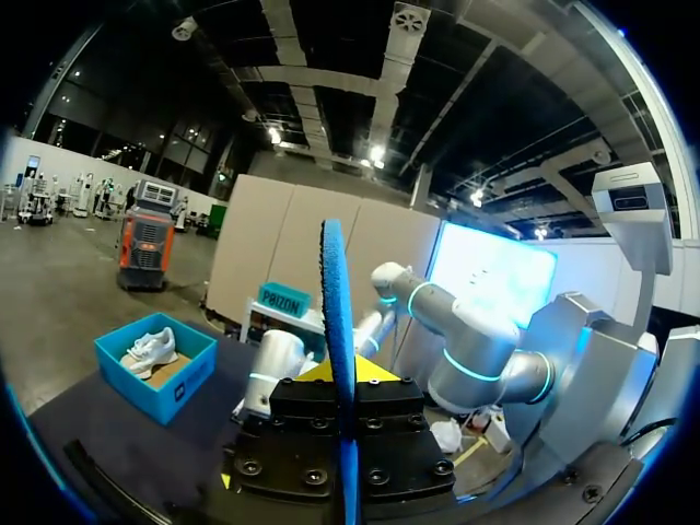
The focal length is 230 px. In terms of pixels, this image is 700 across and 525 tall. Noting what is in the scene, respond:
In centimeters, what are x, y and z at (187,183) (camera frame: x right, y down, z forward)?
(-466.3, -246.2, 519.8)

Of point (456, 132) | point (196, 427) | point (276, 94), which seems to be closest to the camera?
point (196, 427)

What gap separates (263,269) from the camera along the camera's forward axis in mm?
2438

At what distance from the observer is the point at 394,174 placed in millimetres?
6540

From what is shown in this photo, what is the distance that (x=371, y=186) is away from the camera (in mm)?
6813

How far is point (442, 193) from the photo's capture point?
245.75 inches

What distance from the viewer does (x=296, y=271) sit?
2.382 metres

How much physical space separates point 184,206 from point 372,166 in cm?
571.8

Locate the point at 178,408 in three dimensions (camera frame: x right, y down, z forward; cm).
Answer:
(-49.8, 41.3, 44.6)

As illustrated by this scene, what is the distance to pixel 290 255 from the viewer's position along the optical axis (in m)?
2.401

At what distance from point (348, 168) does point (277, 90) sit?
337.3 cm

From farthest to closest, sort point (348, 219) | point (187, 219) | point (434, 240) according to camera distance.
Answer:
point (187, 219), point (348, 219), point (434, 240)

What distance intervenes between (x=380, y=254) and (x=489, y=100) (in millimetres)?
3420

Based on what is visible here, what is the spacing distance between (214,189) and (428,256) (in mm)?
6765

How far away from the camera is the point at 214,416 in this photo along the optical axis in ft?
1.667

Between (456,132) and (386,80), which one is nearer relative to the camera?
(386,80)

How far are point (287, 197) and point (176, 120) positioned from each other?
498.1 centimetres

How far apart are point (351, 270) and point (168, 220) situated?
2607 mm

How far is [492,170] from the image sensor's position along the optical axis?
14.127 ft

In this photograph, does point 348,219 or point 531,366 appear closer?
point 531,366

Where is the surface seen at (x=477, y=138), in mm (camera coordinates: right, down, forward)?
(2648, -2659, 3655)

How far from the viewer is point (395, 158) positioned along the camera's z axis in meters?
5.711

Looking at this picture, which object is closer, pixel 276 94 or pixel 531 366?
pixel 531 366
